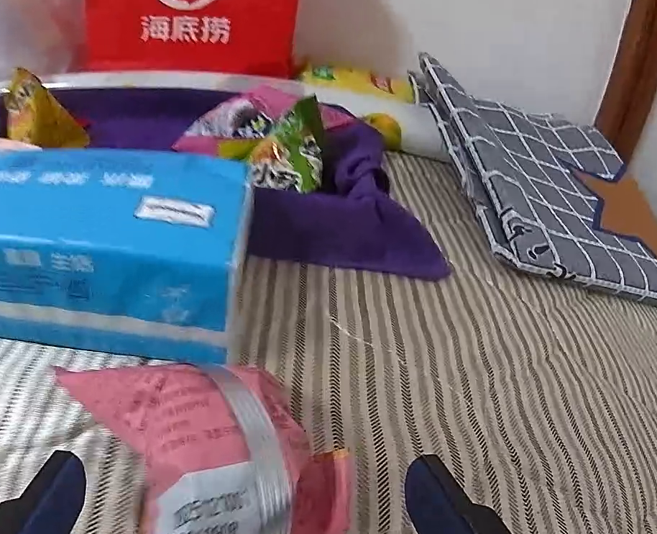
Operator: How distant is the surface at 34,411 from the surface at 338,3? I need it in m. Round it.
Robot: 0.54
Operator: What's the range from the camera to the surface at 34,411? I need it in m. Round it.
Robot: 0.13
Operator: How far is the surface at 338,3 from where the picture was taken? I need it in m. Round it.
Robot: 0.48
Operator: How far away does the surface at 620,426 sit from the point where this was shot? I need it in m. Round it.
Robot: 0.20
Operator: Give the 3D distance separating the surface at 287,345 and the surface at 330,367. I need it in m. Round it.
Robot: 0.02
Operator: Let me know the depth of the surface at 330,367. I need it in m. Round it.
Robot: 0.18
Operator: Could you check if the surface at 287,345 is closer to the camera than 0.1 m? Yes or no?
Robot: No.
